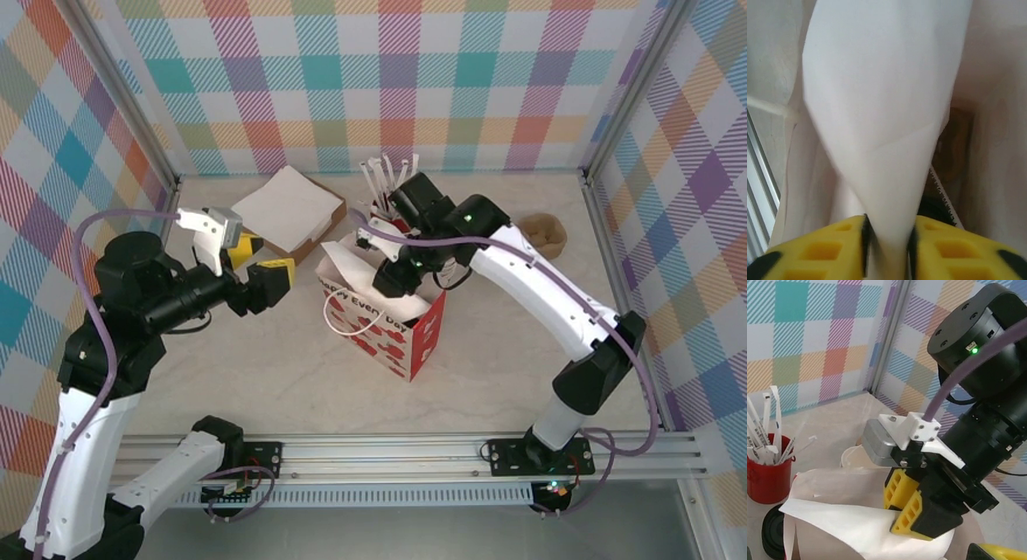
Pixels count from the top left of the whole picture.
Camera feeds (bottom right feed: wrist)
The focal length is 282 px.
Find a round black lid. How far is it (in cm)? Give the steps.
Location: (773, 530)
Edge pixels: (772, 508), (773, 559)
Size in the image = sqrt((773 - 772)^2 + (559 - 508)^2) = 51 px
True size: about 8.5 cm
Depth = focal length * true size / size in the image = 282 * 8.5 / 51 = 47.0 cm
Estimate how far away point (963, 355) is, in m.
0.21
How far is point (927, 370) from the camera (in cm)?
91.5
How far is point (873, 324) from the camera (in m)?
0.89
